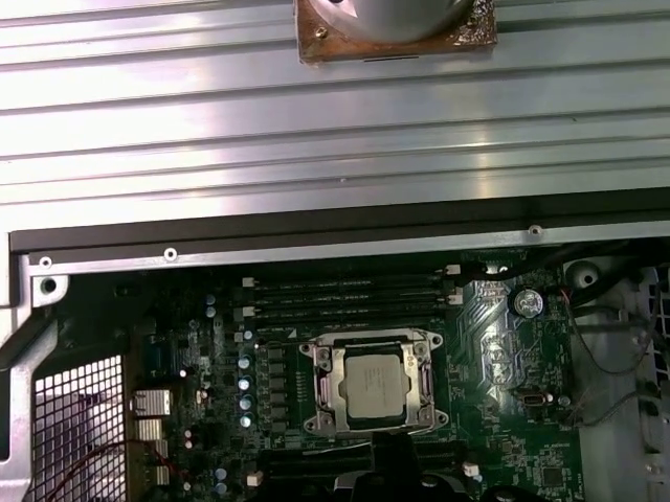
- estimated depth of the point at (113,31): 34.6cm
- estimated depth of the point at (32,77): 34.5cm
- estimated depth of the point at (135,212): 33.8cm
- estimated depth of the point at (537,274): 30.0cm
